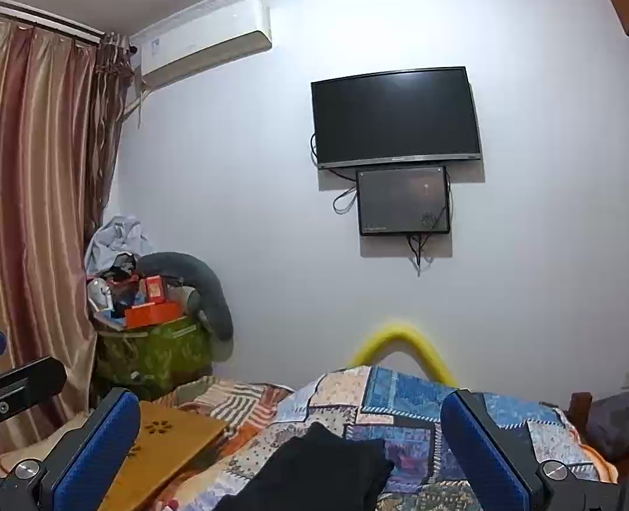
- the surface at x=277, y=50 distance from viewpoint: 1.70 meters
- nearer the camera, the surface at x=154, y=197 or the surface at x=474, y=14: the surface at x=474, y=14
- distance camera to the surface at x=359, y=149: 1.53 meters
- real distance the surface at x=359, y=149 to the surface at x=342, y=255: 0.49 meters
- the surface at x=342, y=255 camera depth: 1.67 meters
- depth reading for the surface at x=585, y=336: 1.32 meters
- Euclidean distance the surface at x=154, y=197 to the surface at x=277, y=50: 1.10 meters
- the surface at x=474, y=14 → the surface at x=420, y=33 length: 0.32 meters
